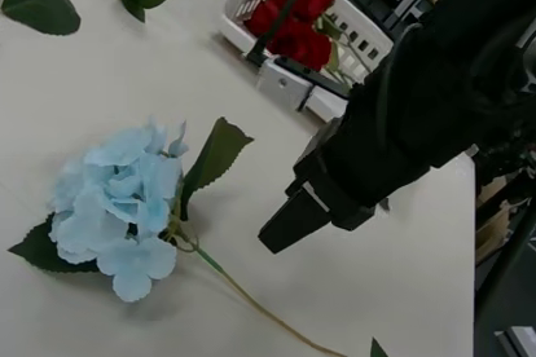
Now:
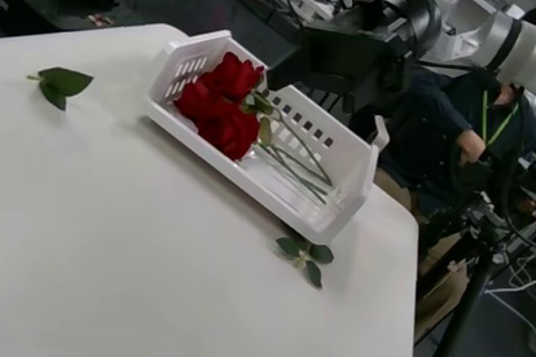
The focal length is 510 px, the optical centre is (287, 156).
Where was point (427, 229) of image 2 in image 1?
[482, 167]
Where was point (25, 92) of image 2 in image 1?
[107, 2]
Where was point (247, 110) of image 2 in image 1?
[319, 32]
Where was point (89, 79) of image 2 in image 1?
out of view
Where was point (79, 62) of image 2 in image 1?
out of view
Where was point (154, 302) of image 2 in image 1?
[241, 207]
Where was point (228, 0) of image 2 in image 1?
out of view
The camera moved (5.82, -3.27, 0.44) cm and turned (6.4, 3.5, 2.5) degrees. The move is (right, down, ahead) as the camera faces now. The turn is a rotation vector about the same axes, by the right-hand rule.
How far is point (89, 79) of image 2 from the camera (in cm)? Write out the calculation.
Same point in image 1: out of view, so can't triangulate
Estimated depth ≈ 65.7 cm
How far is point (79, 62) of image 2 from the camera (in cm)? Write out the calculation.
Same point in image 1: out of view, so can't triangulate
Estimated depth ≈ 78.9 cm
